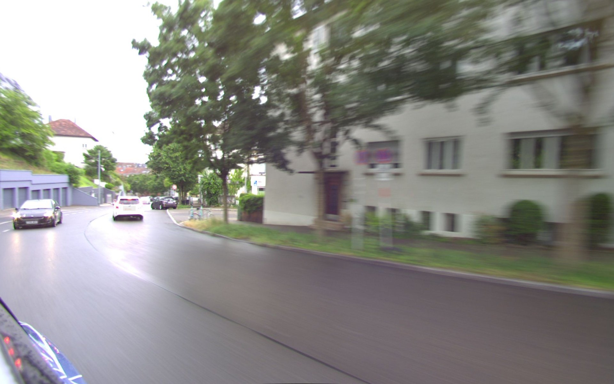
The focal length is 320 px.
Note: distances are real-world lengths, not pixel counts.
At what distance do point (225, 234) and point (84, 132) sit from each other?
244ft

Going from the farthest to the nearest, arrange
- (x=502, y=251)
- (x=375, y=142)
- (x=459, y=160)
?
(x=375, y=142) → (x=459, y=160) → (x=502, y=251)

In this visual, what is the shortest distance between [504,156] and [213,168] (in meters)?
11.9

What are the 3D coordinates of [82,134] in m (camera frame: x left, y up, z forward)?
(48.50, 12.08, 70.33)

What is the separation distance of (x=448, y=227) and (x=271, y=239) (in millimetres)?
6475

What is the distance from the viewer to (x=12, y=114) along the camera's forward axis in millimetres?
38269

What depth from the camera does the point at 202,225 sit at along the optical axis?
15.6 m

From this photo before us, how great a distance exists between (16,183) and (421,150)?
40282 mm

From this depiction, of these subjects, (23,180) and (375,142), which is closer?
(375,142)

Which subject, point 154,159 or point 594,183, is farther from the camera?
point 154,159

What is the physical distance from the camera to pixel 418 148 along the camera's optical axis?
40.5 feet

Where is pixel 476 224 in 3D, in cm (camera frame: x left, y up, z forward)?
(-594, -113, 1090)

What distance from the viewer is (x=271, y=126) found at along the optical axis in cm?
1118

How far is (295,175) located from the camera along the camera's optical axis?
17069 mm

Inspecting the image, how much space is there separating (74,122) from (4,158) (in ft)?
135

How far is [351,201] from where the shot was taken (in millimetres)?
14545

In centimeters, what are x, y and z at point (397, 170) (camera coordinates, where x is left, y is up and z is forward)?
(-389, 82, 1311)

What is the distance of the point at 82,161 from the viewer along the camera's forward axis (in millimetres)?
70181

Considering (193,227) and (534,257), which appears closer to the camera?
(534,257)

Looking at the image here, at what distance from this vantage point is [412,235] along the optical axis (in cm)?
1168

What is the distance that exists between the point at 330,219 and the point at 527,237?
821cm

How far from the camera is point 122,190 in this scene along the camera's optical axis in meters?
73.0

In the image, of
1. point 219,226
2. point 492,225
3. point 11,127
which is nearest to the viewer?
point 492,225
